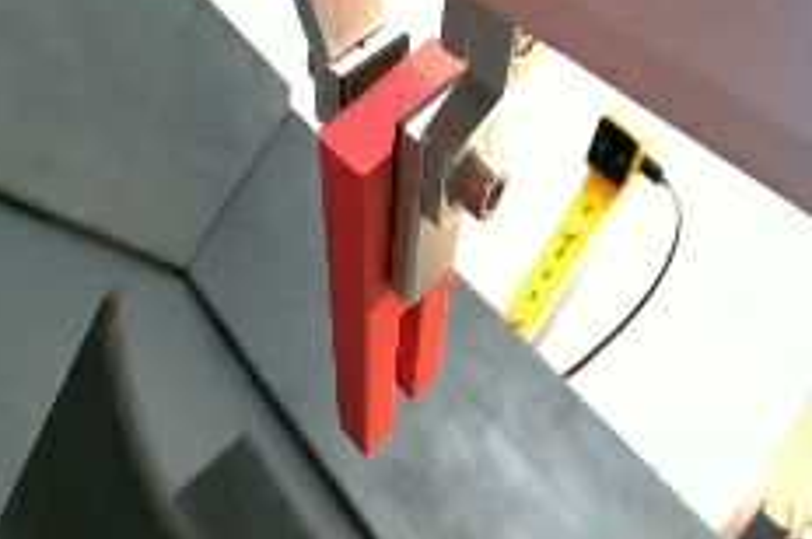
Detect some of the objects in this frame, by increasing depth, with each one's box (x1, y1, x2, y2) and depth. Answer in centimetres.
- small black camera: [588, 116, 640, 186]; 48.7 cm
- yellow perforated bracket: [504, 116, 648, 340]; 52.9 cm

